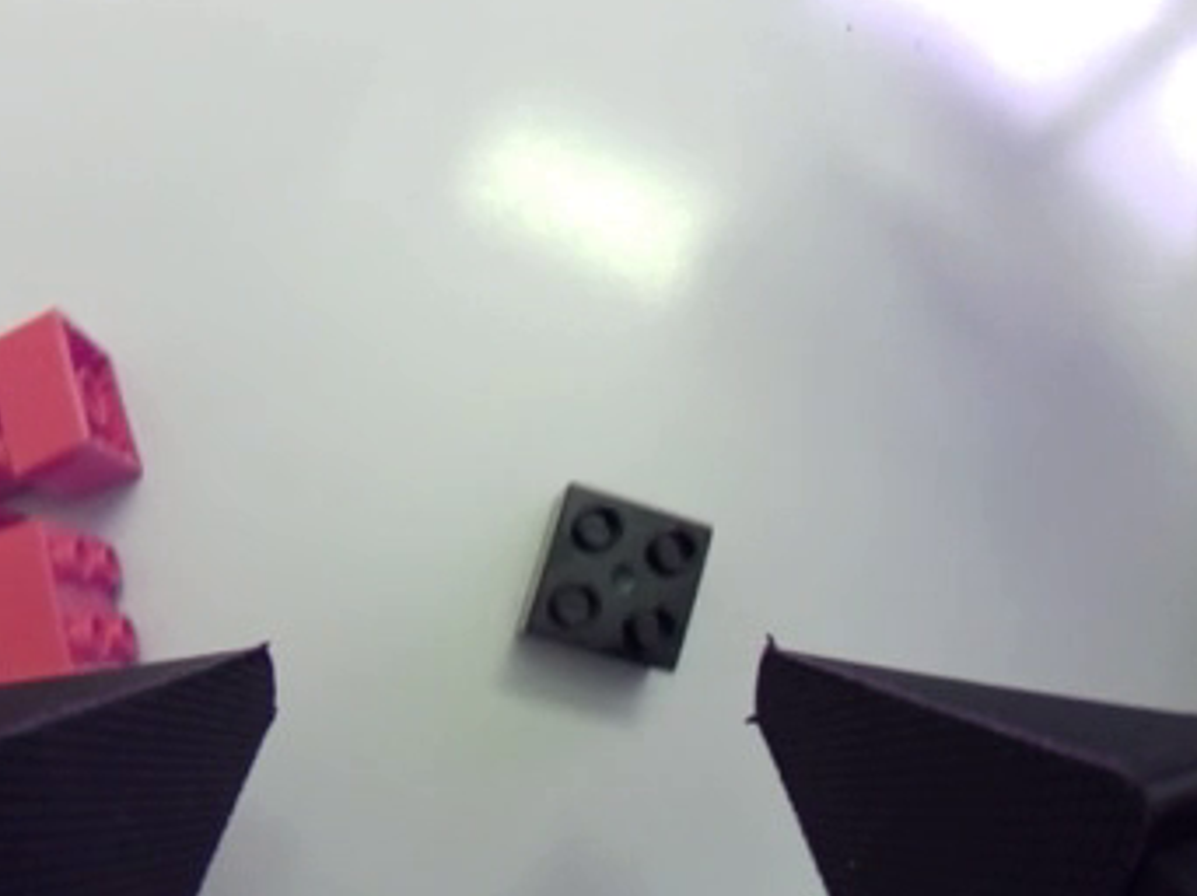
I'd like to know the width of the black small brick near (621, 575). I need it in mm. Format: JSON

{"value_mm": 31}

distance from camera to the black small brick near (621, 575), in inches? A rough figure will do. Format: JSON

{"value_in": 6}

